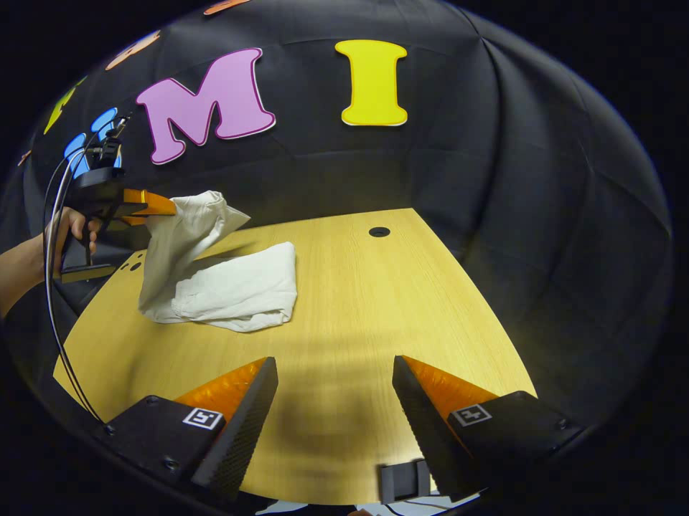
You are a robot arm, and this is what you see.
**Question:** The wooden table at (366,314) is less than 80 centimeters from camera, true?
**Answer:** Yes

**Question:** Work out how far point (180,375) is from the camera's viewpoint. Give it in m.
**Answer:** 0.258

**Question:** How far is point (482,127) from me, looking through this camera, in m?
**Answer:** 0.464

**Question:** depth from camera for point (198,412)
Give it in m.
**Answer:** 0.059

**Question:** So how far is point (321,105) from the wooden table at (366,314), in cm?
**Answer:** 52.6

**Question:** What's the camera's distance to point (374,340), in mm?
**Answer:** 320

